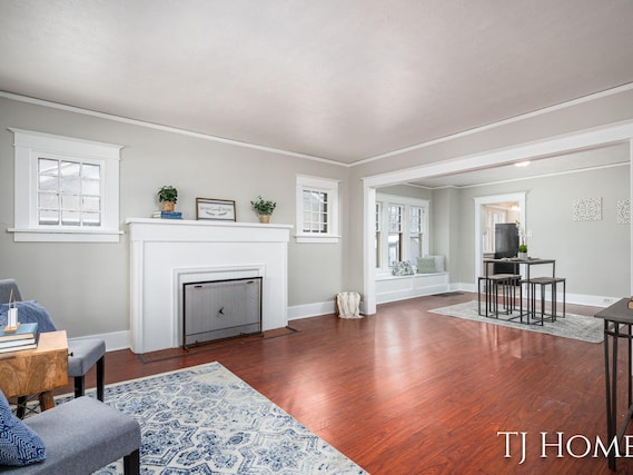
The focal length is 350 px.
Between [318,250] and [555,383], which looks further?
[318,250]

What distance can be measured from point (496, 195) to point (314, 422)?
7197 mm

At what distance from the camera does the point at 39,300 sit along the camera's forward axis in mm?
3622

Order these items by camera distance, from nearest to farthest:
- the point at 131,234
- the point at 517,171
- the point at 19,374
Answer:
the point at 19,374 < the point at 131,234 < the point at 517,171

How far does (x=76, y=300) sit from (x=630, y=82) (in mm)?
5785

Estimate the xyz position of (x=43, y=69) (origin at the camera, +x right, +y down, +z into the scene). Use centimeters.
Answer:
(-227, -140, 296)

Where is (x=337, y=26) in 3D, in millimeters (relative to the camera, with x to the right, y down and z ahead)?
(140, -1391, 2309)

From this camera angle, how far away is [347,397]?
109 inches

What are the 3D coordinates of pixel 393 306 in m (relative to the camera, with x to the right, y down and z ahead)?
(1.45, 1.30, 6.61)

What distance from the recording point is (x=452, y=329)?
4.82 metres

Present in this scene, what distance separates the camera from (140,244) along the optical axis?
3.88 metres

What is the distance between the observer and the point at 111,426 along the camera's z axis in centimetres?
140

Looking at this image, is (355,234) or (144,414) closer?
(144,414)

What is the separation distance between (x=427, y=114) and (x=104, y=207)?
148 inches

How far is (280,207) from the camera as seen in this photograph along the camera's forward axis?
539cm

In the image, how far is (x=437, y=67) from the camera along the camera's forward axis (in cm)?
283

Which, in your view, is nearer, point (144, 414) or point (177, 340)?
point (144, 414)

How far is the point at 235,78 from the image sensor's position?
10.1 ft

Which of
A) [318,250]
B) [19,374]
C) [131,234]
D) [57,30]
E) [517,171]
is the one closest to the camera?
[19,374]

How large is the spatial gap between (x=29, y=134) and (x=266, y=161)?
8.91 feet

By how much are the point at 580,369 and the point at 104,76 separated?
16.7 feet

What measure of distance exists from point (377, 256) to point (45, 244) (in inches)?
229

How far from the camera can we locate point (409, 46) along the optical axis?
8.26ft
